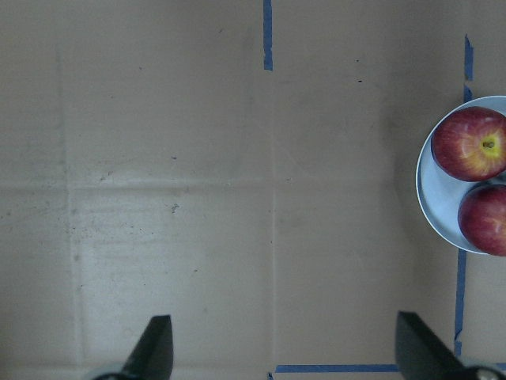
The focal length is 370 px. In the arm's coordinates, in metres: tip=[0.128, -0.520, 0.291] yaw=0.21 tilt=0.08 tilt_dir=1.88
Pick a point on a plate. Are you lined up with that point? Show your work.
Plate: at (439, 191)
Spot straight below the gripper: (269, 233)
Offset right in the picture ≈ 0.200 m
Offset up in the picture ≈ 0.046 m
Picture right, in the arm's axes = (cos(yaw), sin(yaw)) = (cos(0.21), sin(0.21)) = (0.978, 0.208)
Picture up, in the arm's axes = (-sin(yaw), cos(yaw)) = (-0.208, 0.978)
Move = offset right · picture right + offset up · picture up = 0.200 · (0.978, 0.208) + 0.046 · (-0.208, 0.978) = (0.186, 0.087) m
Target = tip + move = (0.128, -0.520) + (0.186, 0.087) = (0.314, -0.433) m
Length of the move = √(0.186² + 0.087²) = 0.205 m
Lined up (within 0.02 m)? 0.205 ≥ 0.02, so no
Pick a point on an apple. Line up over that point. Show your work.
Apple: at (468, 142)
Spot straight below the gripper: (269, 233)
Offset right in the picture ≈ 0.198 m
Offset up in the picture ≈ 0.098 m
Picture right, in the arm's axes = (cos(yaw), sin(yaw)) = (cos(0.21), sin(0.21)) = (0.978, 0.208)
Picture up, in the arm's axes = (-sin(yaw), cos(yaw)) = (-0.208, 0.978)
Move = offset right · picture right + offset up · picture up = 0.198 · (0.978, 0.208) + 0.098 · (-0.208, 0.978) = (0.173, 0.137) m
Target = tip + move = (0.128, -0.520) + (0.173, 0.137) = (0.301, -0.383) m
Length of the move = √(0.173² + 0.137²) = 0.221 m
Lined up already (within 0.02 m)? 0.221 ≥ 0.02, so no
